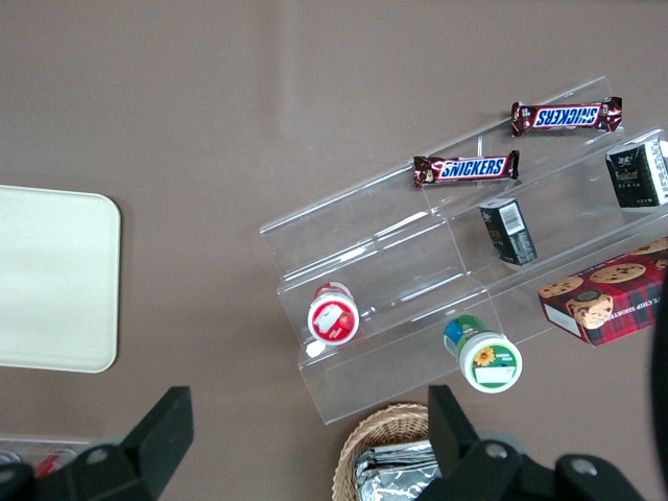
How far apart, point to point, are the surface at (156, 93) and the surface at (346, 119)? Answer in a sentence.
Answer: They're about 10.1 inches apart.
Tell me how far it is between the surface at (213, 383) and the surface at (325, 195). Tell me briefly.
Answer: 12.5 inches
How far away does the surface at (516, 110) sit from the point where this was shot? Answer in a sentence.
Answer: It's roughly 21.1 inches from the lens.
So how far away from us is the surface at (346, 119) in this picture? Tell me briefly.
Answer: About 22.2 inches.
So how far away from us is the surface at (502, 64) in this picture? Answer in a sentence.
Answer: It's about 22.1 inches away.
